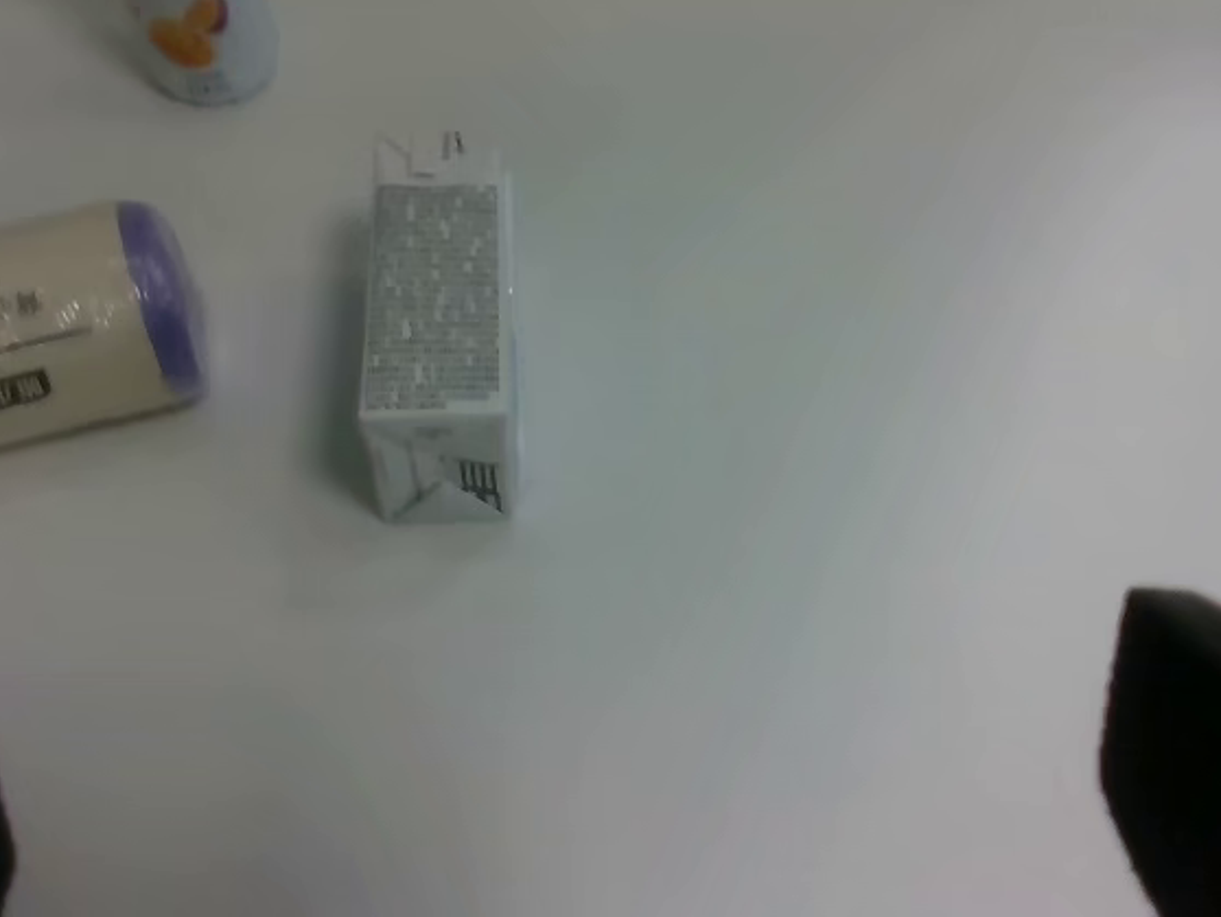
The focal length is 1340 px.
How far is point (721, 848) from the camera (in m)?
0.364
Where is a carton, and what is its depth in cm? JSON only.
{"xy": [438, 324], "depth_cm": 37.6}
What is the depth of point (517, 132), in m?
0.511
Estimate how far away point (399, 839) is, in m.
0.360
